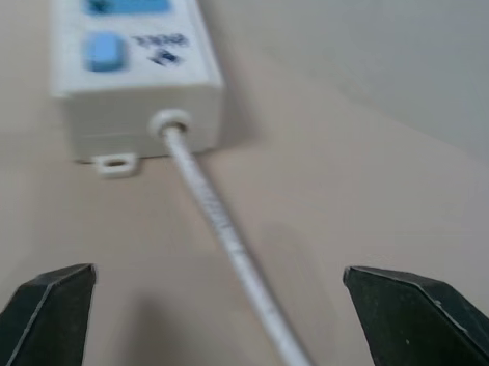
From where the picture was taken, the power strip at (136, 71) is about 13.9 cm away.
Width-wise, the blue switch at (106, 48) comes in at 1.3 cm.
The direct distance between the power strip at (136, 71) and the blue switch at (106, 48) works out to 1.3 cm.
